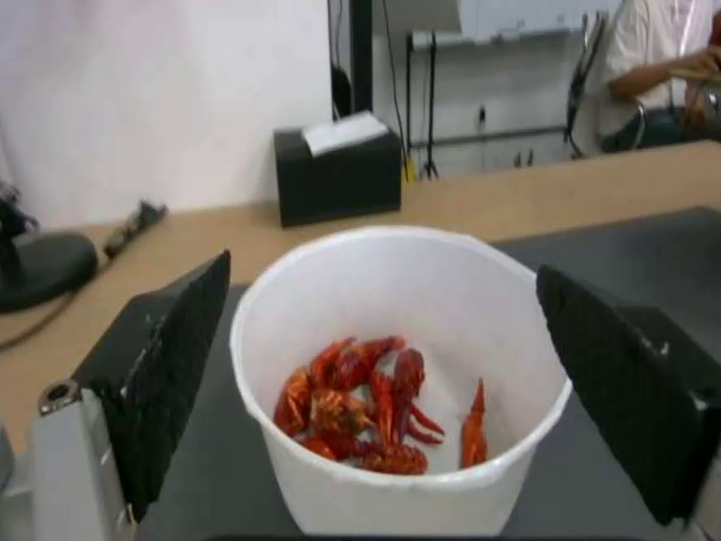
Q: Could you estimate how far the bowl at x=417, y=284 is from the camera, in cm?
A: I'd estimate 37.5 centimeters.
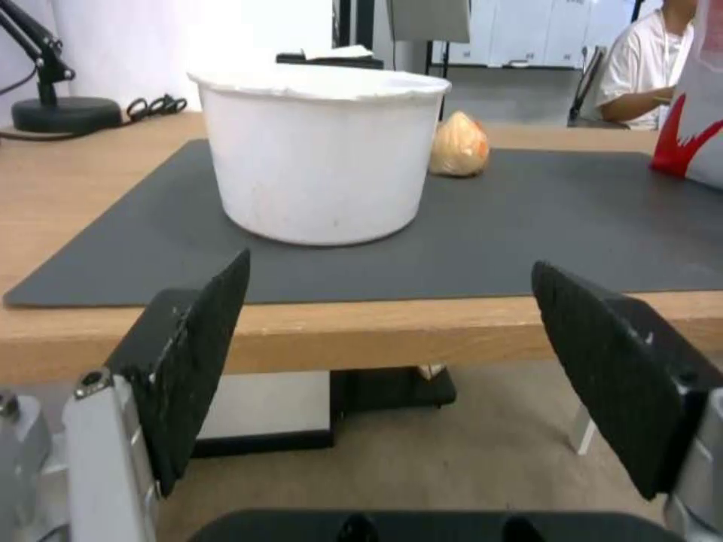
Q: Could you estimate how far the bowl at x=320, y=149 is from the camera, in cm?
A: I'd estimate 25.7 centimeters.
